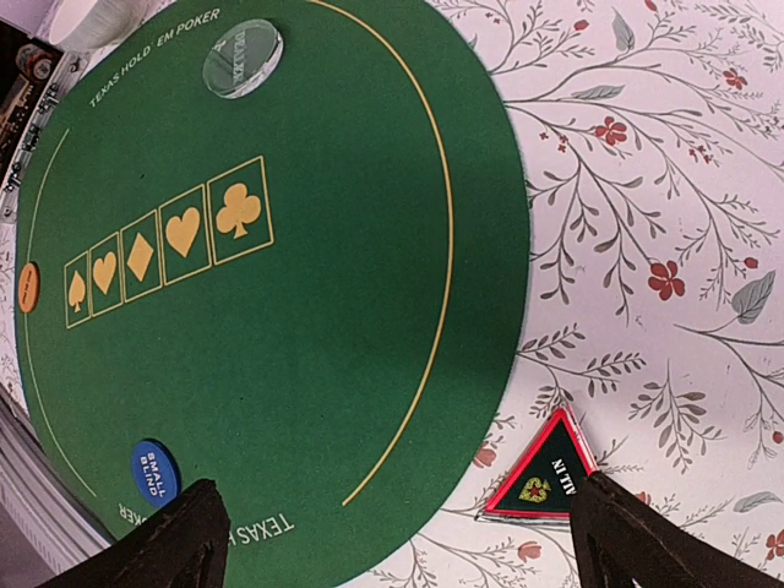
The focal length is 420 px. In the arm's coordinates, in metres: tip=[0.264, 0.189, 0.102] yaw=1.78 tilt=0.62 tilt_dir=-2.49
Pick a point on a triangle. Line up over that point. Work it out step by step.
Triangle: at (540, 486)
Going straight down, the gripper lands at: (458, 428)
Offset right in the image ≈ 0.038 m
Offset up in the image ≈ -0.028 m
Image right, in the arm's axes = (cos(yaw), sin(yaw)) = (cos(1.78), sin(1.78)) = (-0.208, 0.978)
Image up, in the arm's axes = (-sin(yaw), cos(yaw)) = (-0.978, -0.208)
Move = offset right × image right + offset up × image up = 0.038 × (-0.208, 0.978) + (-0.028) × (-0.978, -0.208) = (0.019, 0.043) m
New position = tip + move = (0.264, 0.189) + (0.019, 0.043) = (0.283, 0.232) m
Length of the move = √(0.019² + 0.043²) = 0.047 m
Lined up already (within 0.02 m)? 0.047 ≥ 0.02, so no
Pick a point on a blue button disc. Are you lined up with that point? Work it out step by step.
Blue button disc: at (156, 477)
Going straight down, the gripper lands at: (458, 428)
Offset right in the image ≈ -0.195 m
Offset up in the image ≈ -0.051 m
Image right, in the arm's axes = (cos(yaw), sin(yaw)) = (cos(1.78), sin(1.78)) = (-0.208, 0.978)
Image up, in the arm's axes = (-sin(yaw), cos(yaw)) = (-0.978, -0.208)
Move = offset right × image right + offset up × image up = -0.195 × (-0.208, 0.978) + (-0.051) × (-0.978, -0.208) = (0.090, -0.180) m
New position = tip + move = (0.264, 0.189) + (0.090, -0.180) = (0.354, 0.009) m
Length of the move = √(0.090² + (-0.180)²) = 0.201 m
Lined up (within 0.02 m)? 0.201 ≥ 0.02, so no
